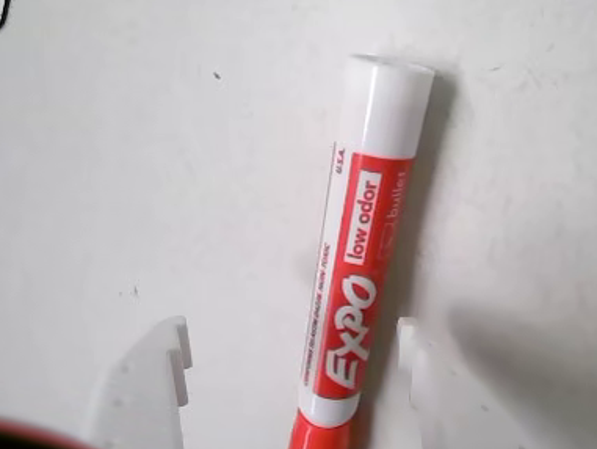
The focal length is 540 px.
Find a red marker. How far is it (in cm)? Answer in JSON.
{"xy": [387, 94], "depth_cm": 11.2}
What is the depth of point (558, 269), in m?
0.126
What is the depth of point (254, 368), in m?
0.176
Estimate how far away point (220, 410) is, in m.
0.189
